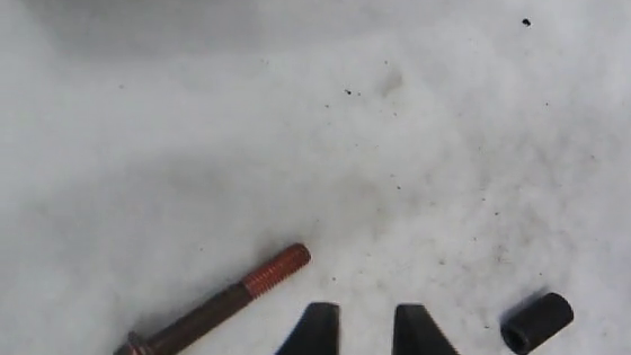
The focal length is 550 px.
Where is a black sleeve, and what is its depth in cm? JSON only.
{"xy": [536, 321], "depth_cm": 26.8}
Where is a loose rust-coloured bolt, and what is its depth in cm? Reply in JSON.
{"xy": [214, 314], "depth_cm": 18.7}
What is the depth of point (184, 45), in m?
0.190
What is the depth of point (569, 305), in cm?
27.8
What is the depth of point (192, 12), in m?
0.190
